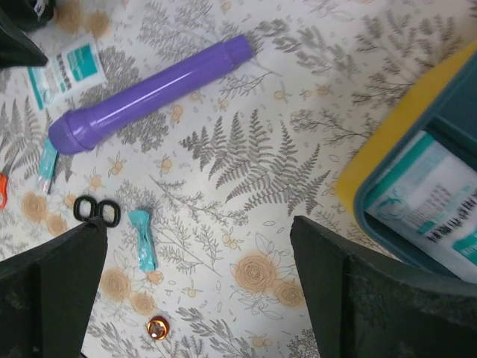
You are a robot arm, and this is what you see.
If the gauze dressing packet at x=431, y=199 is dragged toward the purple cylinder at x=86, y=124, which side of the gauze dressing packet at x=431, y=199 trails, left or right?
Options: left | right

right

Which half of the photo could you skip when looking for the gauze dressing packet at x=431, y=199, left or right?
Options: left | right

left

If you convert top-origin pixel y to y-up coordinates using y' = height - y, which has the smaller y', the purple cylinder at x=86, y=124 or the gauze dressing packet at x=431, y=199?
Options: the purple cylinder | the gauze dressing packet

the gauze dressing packet

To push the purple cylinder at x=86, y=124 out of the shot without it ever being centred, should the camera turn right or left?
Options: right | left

right

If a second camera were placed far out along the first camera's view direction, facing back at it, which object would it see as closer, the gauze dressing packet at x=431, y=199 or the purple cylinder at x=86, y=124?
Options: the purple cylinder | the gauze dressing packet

the purple cylinder

